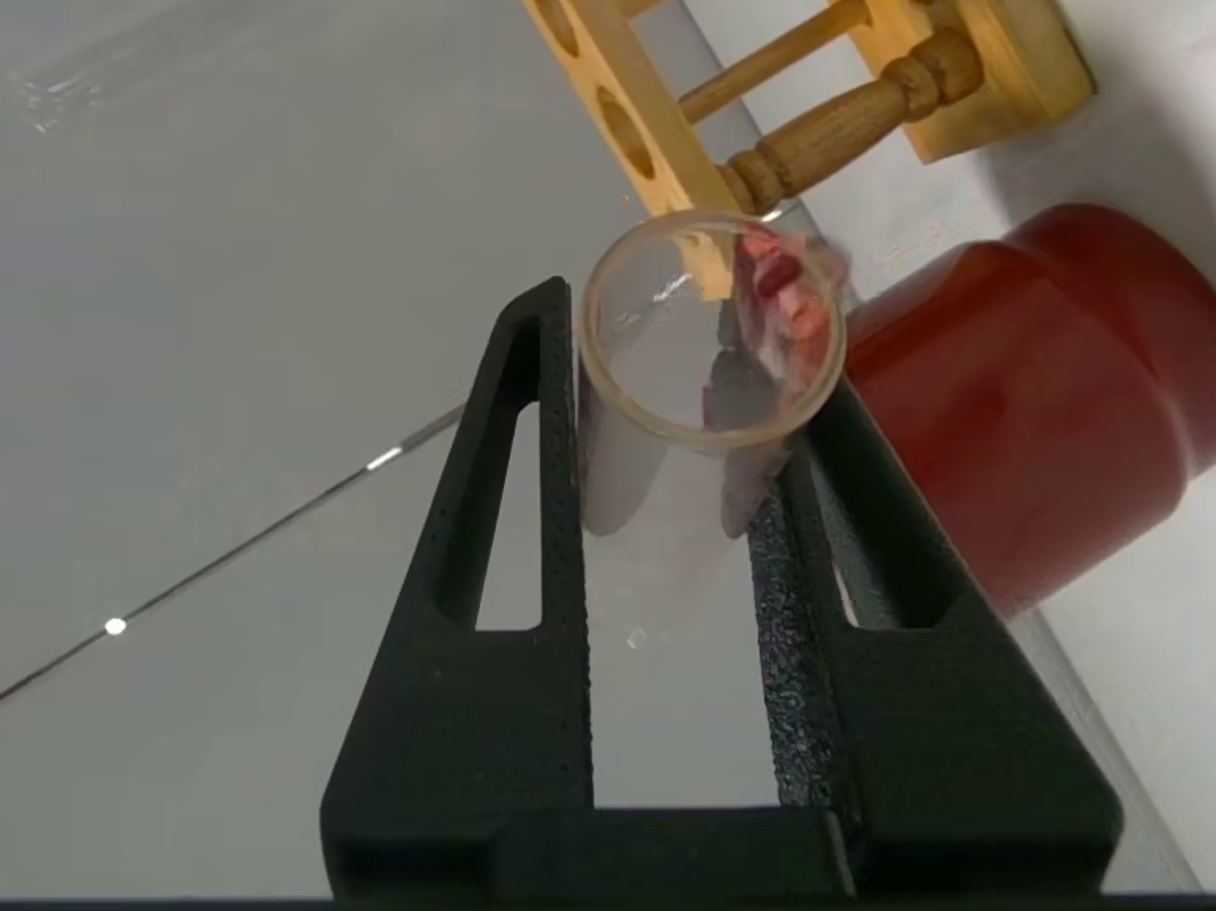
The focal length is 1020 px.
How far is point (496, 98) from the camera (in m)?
0.419
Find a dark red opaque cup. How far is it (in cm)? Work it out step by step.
Pixel: (1052, 370)
Edge pixels: (974, 243), (1152, 524)
Apparent span = sqrt((1152 - 974)**2 + (524 - 243)**2) = 333 px
Actual span ~ 7.3 cm
Distance = focal length * actual span / apparent span = 1020 * 7.3 / 333 = 22.4 cm
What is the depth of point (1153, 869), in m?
0.467
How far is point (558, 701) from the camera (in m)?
0.076
